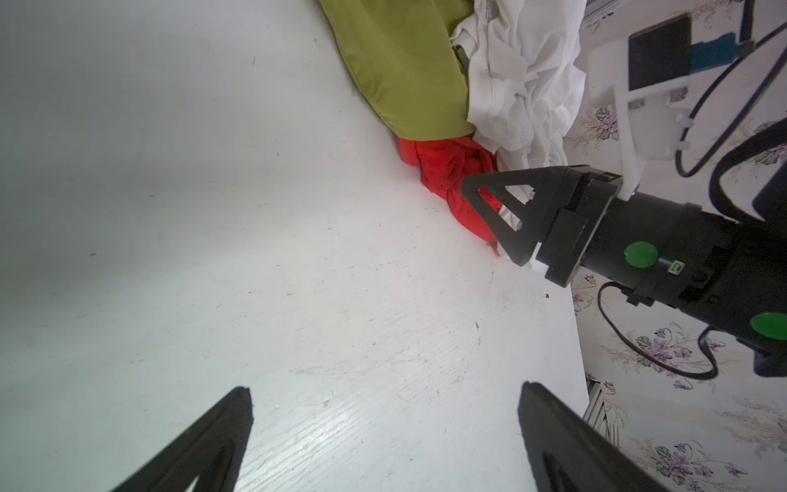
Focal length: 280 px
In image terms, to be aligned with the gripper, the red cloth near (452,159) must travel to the left.
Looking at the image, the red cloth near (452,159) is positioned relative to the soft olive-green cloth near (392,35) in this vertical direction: down.
